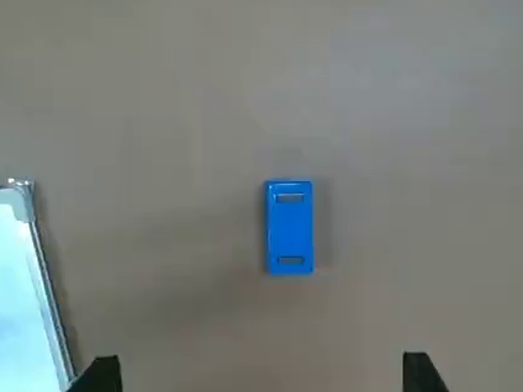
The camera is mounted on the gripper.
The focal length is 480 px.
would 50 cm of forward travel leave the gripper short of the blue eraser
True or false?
false
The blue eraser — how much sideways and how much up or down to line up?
right: 0.3 cm, up: 0.2 cm
